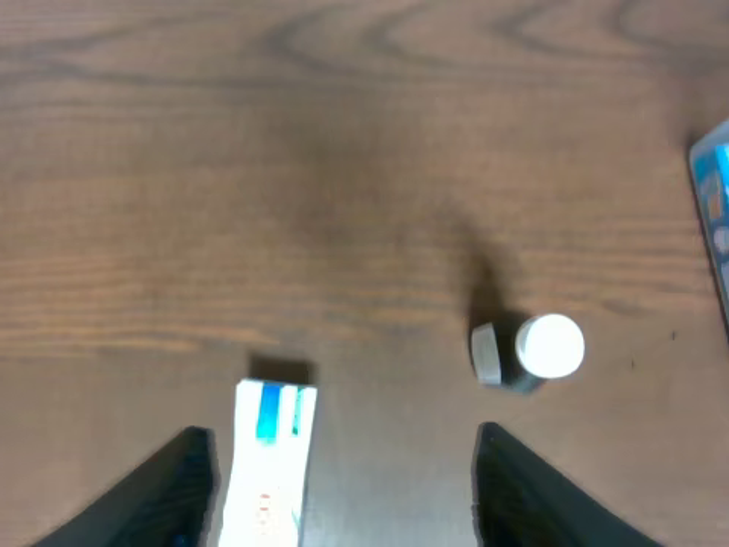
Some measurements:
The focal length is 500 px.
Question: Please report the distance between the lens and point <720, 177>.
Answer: 373 millimeters

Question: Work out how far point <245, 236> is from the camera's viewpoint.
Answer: 384 millimeters

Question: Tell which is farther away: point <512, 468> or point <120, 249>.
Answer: Point <120, 249>

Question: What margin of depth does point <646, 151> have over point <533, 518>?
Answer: 339 millimeters

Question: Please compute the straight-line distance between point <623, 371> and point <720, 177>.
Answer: 158 millimeters

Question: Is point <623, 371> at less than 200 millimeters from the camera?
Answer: Nope

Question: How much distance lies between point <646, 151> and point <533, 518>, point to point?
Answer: 416 millimeters

